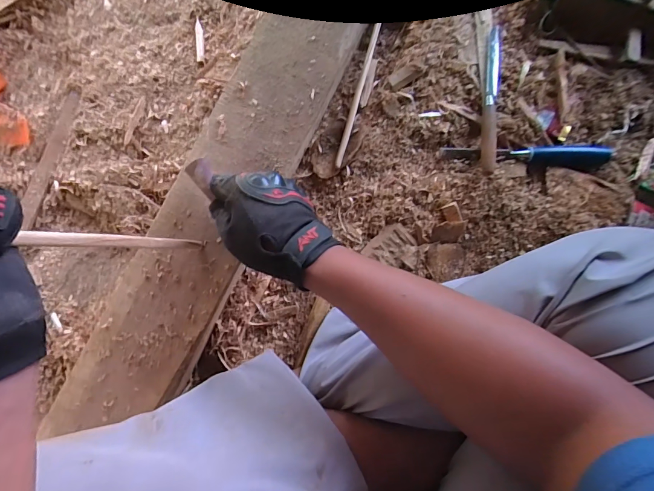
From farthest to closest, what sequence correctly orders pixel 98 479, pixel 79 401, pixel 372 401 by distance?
pixel 79 401
pixel 372 401
pixel 98 479

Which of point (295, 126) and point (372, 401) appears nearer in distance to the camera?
point (372, 401)

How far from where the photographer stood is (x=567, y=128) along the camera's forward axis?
0.54 m

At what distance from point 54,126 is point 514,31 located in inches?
27.02

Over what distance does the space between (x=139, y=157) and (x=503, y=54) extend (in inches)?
21.63

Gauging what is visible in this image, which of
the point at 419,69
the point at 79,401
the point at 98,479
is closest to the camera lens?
the point at 98,479

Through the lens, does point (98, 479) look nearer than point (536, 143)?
Yes

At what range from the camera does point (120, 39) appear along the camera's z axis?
581 millimetres

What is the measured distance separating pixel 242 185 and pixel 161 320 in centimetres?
21.3

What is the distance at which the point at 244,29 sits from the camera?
0.56 m

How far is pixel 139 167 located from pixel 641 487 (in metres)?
0.61

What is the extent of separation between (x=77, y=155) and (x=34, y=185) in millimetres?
74

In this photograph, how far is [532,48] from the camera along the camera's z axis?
0.55 metres

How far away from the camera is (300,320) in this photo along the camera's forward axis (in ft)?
1.67

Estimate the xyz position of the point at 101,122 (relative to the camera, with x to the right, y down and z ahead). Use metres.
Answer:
(-0.328, -0.179, 0.548)

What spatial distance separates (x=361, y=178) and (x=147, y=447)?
39.1 cm

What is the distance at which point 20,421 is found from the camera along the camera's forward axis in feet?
0.75

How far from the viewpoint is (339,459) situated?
14.22 inches

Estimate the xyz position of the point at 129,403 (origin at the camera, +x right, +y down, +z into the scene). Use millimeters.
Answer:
(-233, 186, 444)

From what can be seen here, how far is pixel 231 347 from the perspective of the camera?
1.623ft

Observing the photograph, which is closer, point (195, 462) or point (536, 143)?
point (195, 462)

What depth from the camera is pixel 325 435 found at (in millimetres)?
371

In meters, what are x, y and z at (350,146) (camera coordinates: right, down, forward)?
(0.032, -0.136, 0.516)
